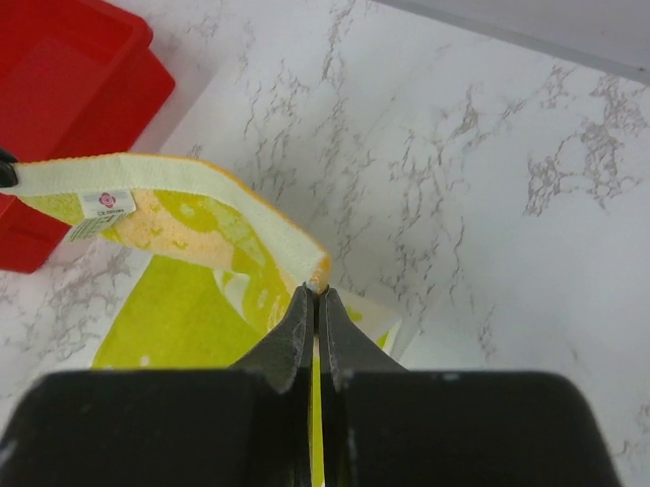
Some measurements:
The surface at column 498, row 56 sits 34.9 centimetres from the camera.
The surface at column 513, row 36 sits 35.1 centimetres from the camera.
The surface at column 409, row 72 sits 36.7 centimetres from the camera.
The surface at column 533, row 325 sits 27.9 centimetres from the camera.
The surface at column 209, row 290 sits 35.5 centimetres from the camera.
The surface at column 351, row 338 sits 9.8 centimetres from the camera.
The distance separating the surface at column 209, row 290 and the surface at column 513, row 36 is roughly 35.4 centimetres.
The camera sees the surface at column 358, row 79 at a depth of 38.0 centimetres.
